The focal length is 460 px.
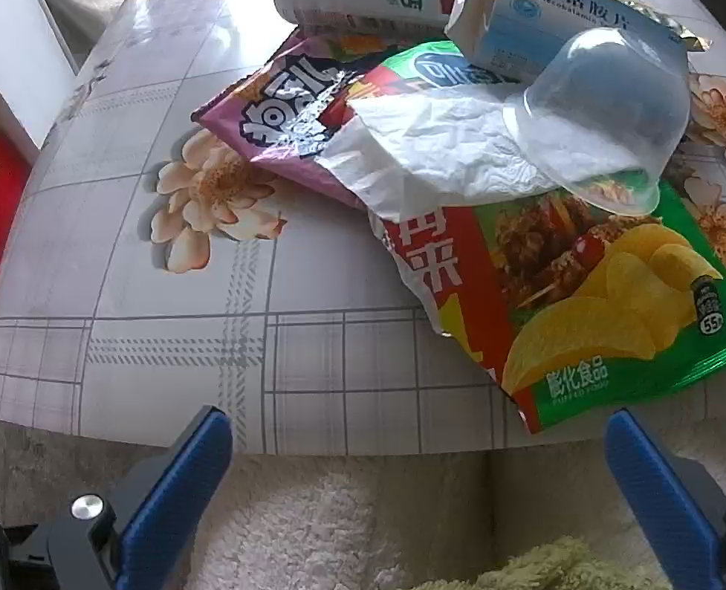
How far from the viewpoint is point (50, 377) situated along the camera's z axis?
19.4cm

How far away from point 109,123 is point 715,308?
0.390m

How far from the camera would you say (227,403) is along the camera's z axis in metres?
0.183

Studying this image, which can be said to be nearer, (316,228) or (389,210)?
(389,210)

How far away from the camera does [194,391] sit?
0.186 meters

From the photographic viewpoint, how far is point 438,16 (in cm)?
25.0

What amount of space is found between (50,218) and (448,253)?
0.829 feet

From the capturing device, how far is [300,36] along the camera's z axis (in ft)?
0.928

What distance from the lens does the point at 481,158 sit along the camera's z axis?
0.154m

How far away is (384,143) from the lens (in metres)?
0.145

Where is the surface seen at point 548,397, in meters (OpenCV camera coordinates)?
(0.068, 0.038, 0.157)

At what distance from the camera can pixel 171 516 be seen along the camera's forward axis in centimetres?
7.8

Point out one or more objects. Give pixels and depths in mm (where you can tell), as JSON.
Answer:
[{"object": "crumpled white tissue", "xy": [450, 145], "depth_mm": 153}, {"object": "green chip bag", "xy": [584, 308], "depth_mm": 156}, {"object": "purple snack bag", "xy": [279, 108], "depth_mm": 238}, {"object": "floral-clothed table", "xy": [175, 323], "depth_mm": 201}, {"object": "blue medicine box", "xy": [554, 11], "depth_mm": 191}, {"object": "upturned clear plastic cup", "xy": [606, 115]}]

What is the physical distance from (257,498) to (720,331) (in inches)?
8.53

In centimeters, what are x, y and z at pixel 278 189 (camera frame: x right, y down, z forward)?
(-4.5, -5.4, 23.1)

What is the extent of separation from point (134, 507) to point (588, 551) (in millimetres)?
170

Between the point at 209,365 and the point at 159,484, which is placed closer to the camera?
the point at 159,484

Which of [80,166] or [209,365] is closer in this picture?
[209,365]
